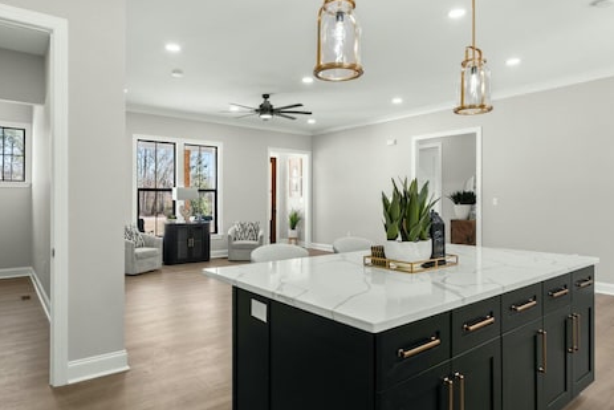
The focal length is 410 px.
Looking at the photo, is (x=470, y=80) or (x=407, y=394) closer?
(x=407, y=394)

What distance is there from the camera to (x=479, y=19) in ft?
12.3

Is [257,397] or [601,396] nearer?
[257,397]

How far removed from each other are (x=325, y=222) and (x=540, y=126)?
15.8 ft

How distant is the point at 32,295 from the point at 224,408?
3.93 m

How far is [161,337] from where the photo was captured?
3.53m

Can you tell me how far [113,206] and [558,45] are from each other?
4.64m

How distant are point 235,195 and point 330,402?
24.0ft

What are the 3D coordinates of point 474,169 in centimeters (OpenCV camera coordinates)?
(344, -74, 860)

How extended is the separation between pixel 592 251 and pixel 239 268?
17.0 feet

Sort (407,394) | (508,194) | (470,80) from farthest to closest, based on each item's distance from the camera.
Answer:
1. (508,194)
2. (470,80)
3. (407,394)

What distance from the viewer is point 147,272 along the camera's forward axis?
21.5ft

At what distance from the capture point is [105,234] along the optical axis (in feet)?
9.14

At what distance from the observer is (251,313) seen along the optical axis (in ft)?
5.95

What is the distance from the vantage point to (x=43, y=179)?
447 centimetres

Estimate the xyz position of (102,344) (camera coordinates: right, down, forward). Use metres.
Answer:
(-1.42, 0.97, 2.78)

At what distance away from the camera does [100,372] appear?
9.02ft

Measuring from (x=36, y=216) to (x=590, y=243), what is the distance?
7334 millimetres

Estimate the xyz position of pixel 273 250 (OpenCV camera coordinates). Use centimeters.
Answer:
(-24, 32, 285)

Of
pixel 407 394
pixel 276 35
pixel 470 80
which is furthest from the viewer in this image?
pixel 276 35

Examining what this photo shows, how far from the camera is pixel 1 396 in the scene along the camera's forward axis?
2456mm

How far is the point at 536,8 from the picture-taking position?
140 inches

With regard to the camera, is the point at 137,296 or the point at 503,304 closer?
the point at 503,304
